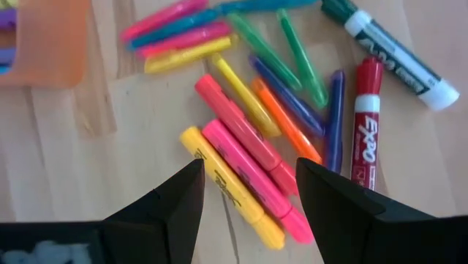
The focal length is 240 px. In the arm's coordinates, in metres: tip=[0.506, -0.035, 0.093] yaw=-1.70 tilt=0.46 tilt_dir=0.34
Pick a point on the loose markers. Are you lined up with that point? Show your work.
Loose markers: pixel (248, 147)
Where the gripper would land: (267, 159)
Error right in the image ≈ -0.014 m
Error up in the image ≈ 0.009 m
Image right, in the arm's axes = (cos(yaw), sin(yaw)) = (cos(-1.70), sin(-1.70)) = (-0.129, -0.992)
Image up, in the arm's axes = (-sin(yaw), cos(yaw)) = (0.992, -0.129)
Move = error right × image right + error up × image up = -0.014 × (-0.129, -0.992) + 0.009 × (0.992, -0.129) = (0.011, 0.013) m
Target = tip + move = (0.506, -0.035) + (0.011, 0.013) = (0.517, -0.022) m
Length of the move = √(0.011² + 0.013²) = 0.017 m
Lined up (within 0.02 m)? 0.017 < 0.02, so yes
